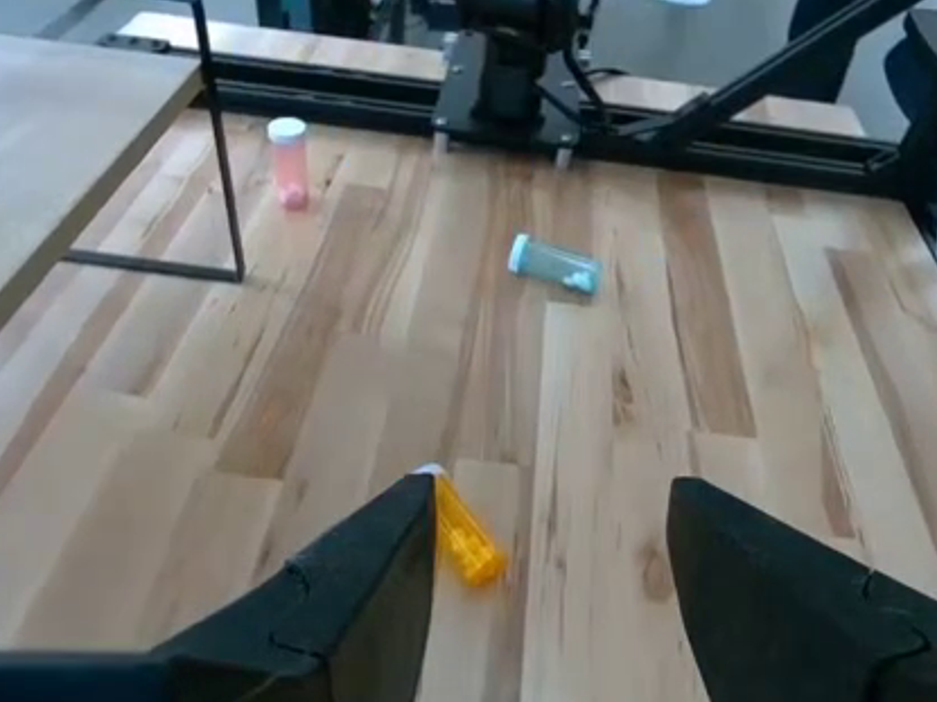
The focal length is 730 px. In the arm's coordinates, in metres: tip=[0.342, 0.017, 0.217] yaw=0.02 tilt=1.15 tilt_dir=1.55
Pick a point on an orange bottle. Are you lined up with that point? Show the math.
Orange bottle: at (466, 545)
Spot straight below the gripper: below the image
Offset right in the image ≈ -0.008 m
Offset up in the image ≈ 0.132 m
Image right, in the arm's axes = (cos(yaw), sin(yaw)) = (cos(0.02), sin(0.02)) = (1.000, 0.020)
Image up, in the arm's axes = (-sin(yaw), cos(yaw)) = (-0.020, 1.000)
Move = offset right * image right + offset up * image up = -0.008 * (1.000, 0.020) + 0.132 * (-0.020, 1.000) = (-0.011, 0.132) m
Goal = tip + move = (0.342, 0.017) + (-0.011, 0.132) = (0.331, 0.149) m
Length of the move = sqrt((-0.011)^2 + 0.132^2) = 0.132 m
Lined up (within 0.02 m)? 0.132 >= 0.02, so no
